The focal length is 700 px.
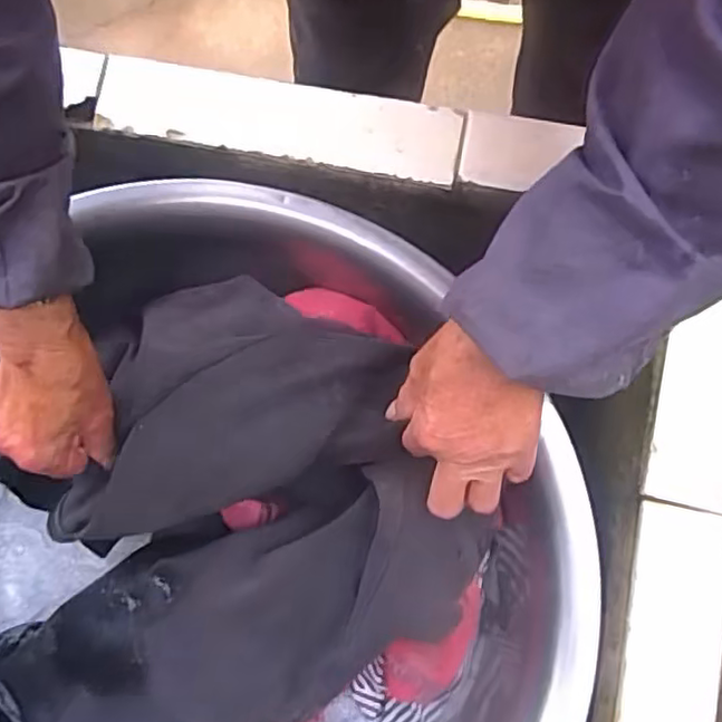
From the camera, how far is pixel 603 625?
1.401 ft

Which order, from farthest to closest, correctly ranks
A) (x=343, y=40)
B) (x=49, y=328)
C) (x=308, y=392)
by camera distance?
(x=343, y=40)
(x=308, y=392)
(x=49, y=328)

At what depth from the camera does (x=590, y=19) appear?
60.8 centimetres

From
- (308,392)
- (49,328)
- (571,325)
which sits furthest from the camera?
(308,392)

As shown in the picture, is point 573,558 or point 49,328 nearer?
point 49,328

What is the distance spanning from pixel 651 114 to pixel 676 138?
0.017m

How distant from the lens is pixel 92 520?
18.02 inches

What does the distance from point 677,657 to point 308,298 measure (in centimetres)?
33.5

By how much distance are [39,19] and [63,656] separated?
43.1 cm

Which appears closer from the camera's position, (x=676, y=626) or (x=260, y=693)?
(x=676, y=626)

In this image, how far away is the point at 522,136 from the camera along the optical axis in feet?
1.517

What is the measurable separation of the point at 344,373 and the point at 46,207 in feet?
0.640

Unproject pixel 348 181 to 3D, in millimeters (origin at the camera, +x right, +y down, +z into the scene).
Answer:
(-8, -118, 461)

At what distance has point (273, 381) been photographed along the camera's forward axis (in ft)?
1.430

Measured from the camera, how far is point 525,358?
344 millimetres

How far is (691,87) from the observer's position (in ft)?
0.905

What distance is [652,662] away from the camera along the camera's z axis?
1.309 feet

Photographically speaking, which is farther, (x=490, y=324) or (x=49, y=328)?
(x=49, y=328)

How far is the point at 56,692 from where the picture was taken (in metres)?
0.510

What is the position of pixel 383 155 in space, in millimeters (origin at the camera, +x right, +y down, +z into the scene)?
(14, -134, 459)

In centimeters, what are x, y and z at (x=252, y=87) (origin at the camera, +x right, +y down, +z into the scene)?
(-7.1, -17.9, 45.8)

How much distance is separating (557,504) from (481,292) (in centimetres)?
17.4

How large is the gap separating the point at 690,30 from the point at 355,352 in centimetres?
24.9
